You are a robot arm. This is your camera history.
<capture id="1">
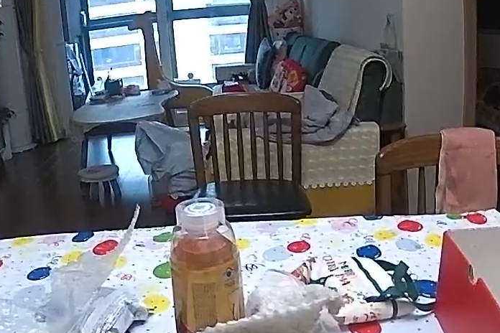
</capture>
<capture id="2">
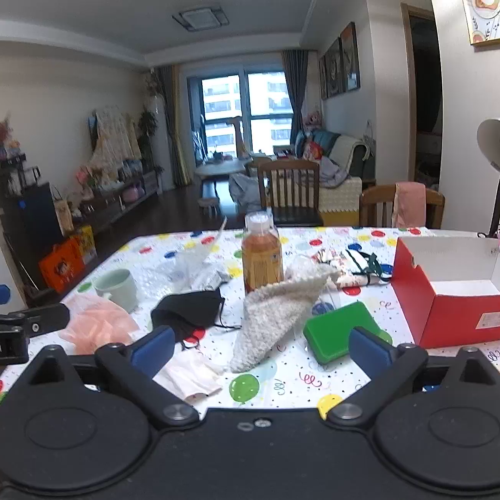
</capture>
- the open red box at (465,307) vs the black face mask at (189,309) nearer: The open red box.
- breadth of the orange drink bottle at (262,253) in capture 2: 61 mm.
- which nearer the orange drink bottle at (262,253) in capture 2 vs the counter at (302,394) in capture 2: The counter.
